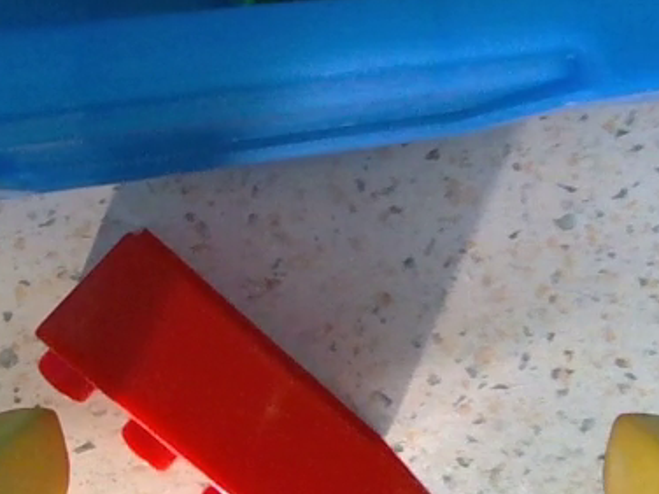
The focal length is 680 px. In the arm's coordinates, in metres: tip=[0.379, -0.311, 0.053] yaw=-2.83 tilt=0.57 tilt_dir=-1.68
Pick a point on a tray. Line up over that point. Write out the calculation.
Tray: at (288, 93)
Where the gripper would land: (306, 414)
Offset right in the image ~ -0.010 m
Offset up in the image ~ 0.045 m
Image right, in the arm's axes = (cos(yaw), sin(yaw)) = (cos(-2.83), sin(-2.83)) = (-0.952, -0.307)
Image up, in the arm's axes = (-sin(yaw), cos(yaw)) = (0.307, -0.952)
Move = offset right * image right + offset up * image up = -0.010 * (-0.952, -0.307) + 0.045 * (0.307, -0.952) = (0.023, -0.040) m
Target = tip + move = (0.379, -0.311) + (0.023, -0.040) = (0.402, -0.351) m
Distance to move = sqrt(0.023**2 + (-0.040)**2) = 0.046 m
Lined up already (within 0.02 m)? 0.046 >= 0.02, so no
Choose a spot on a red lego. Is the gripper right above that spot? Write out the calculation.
Red lego: at (237, 437)
Where the gripper would land: (306, 414)
Offset right in the image ~ -0.010 m
Offset up in the image ~ -0.003 m
Image right, in the arm's axes = (cos(yaw), sin(yaw)) = (cos(-2.83), sin(-2.83)) = (-0.952, -0.307)
Image up, in the arm's axes = (-sin(yaw), cos(yaw)) = (0.307, -0.952)
Move = offset right * image right + offset up * image up = -0.010 * (-0.952, -0.307) + (-0.003) * (0.307, -0.952) = (0.009, 0.006) m
Target = tip + move = (0.379, -0.311) + (0.009, 0.006) = (0.388, -0.305) m
Distance to move = sqrt(0.009**2 + 0.006**2) = 0.011 m
Lined up (within 0.02 m)? 0.011 < 0.02, so yes
